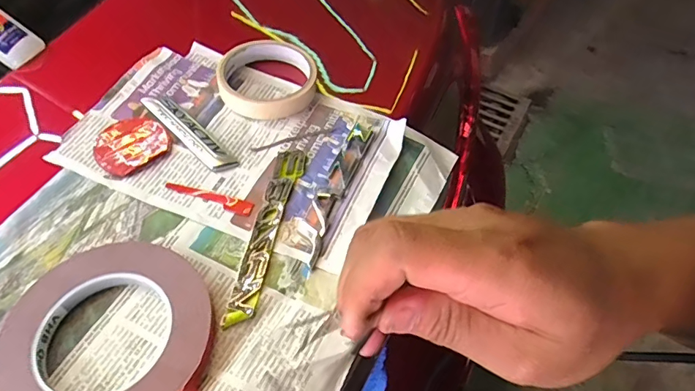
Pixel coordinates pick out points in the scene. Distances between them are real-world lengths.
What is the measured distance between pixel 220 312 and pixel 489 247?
0.651 ft

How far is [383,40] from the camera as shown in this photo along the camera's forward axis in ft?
4.407

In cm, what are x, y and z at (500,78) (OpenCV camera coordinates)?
(71.2, -54.5, 222.4)

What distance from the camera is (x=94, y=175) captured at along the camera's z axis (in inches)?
14.81

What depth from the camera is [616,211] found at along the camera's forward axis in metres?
1.738

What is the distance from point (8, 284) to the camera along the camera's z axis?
1.060 ft

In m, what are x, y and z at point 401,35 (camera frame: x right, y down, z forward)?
(0.143, -0.424, 1.263)

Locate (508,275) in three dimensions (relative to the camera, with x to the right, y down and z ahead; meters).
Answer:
(0.058, 0.029, 0.173)

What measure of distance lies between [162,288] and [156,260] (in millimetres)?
21

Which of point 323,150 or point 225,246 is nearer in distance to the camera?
point 225,246

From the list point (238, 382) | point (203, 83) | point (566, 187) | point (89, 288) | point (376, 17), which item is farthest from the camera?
point (566, 187)

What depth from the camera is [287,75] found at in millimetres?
465

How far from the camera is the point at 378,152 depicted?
39.2 cm

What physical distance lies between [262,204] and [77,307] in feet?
0.457

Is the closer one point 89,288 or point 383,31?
point 89,288

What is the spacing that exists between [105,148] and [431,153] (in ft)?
0.886

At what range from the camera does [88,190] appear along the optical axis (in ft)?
1.212

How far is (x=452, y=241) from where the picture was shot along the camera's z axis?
0.175m

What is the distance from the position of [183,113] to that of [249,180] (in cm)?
9.4

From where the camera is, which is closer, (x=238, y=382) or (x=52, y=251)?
(x=238, y=382)

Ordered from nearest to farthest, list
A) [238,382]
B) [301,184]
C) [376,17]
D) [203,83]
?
1. [238,382]
2. [301,184]
3. [203,83]
4. [376,17]

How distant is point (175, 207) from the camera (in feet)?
1.190

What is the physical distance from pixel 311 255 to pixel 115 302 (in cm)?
13.4
